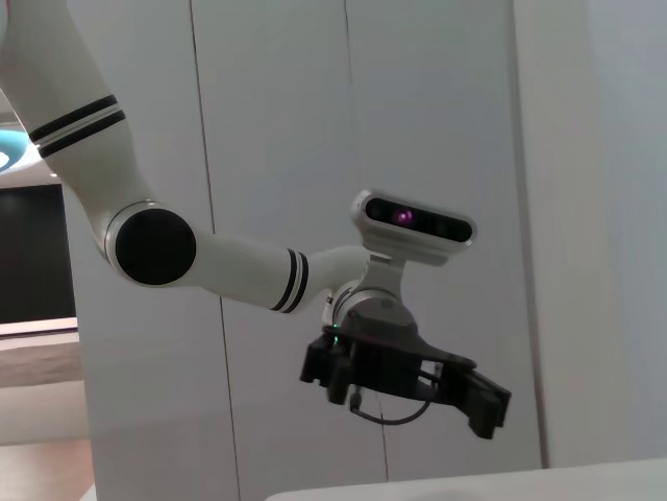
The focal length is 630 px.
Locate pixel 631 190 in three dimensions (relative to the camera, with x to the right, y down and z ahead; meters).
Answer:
(0.424, -0.091, 0.930)

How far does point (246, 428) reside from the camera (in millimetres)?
1518

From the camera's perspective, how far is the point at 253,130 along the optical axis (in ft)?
4.908

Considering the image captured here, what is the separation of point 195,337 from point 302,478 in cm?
42.2

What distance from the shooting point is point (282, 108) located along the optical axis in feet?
4.883

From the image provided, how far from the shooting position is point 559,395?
4.318 feet

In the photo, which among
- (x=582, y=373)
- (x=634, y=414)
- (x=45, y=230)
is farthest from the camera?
(x=45, y=230)

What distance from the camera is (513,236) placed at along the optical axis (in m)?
1.444

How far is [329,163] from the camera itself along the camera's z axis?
1.484m

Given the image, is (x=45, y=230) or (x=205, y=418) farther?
(x=45, y=230)

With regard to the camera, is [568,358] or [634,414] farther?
[568,358]

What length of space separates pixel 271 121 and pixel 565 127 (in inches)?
26.27

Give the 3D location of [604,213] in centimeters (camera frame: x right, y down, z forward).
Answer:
(42.5, -6.3, 102.2)

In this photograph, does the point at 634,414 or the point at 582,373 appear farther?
the point at 582,373

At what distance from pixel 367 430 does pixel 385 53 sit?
2.885 ft

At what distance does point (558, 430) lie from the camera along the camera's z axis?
1342 mm

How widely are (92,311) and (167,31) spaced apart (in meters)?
0.689

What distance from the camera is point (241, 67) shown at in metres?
1.492

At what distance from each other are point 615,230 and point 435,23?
0.703 m

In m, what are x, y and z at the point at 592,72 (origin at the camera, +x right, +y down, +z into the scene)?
(0.406, -0.290, 1.027)

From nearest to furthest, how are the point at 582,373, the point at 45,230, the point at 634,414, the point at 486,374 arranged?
1. the point at 634,414
2. the point at 582,373
3. the point at 486,374
4. the point at 45,230

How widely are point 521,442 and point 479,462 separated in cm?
10.7

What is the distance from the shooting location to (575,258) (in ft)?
3.807
